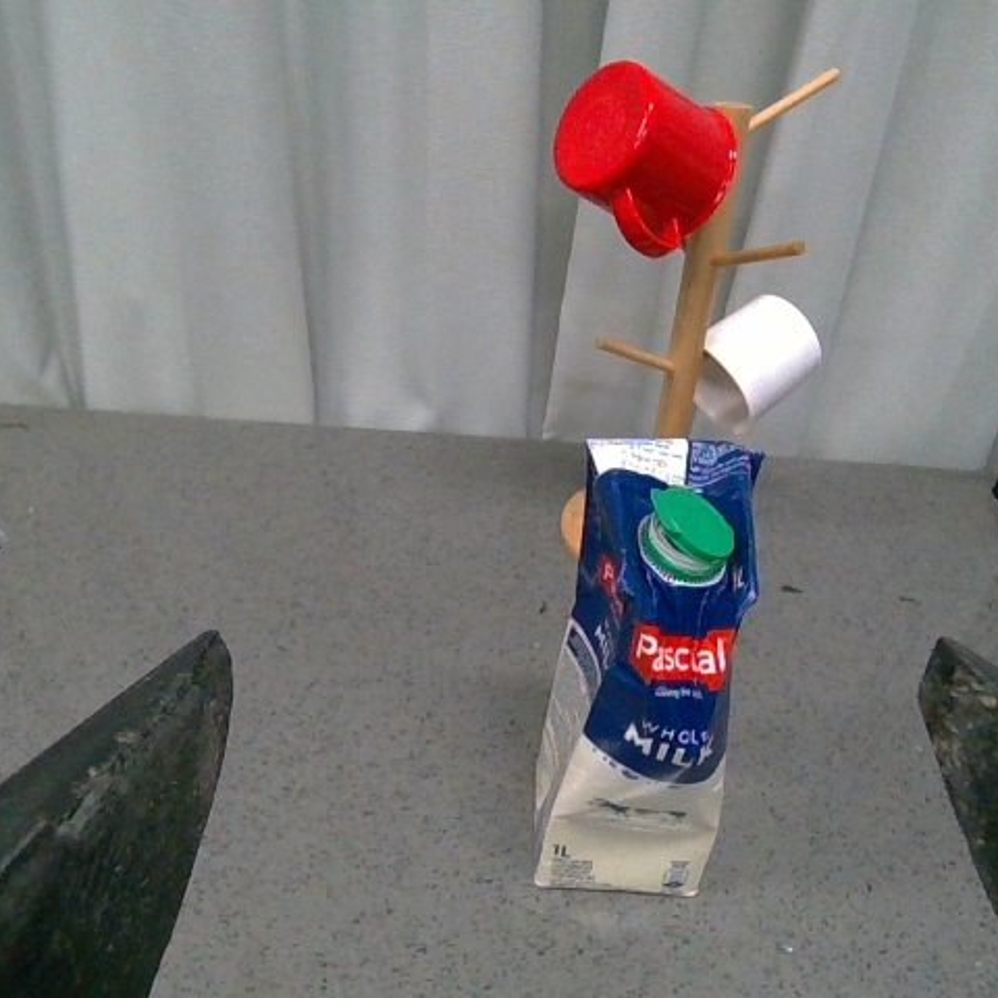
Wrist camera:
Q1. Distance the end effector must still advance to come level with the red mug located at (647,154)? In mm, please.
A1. 348

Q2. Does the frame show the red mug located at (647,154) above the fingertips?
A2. yes

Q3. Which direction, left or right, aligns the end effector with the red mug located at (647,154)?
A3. right

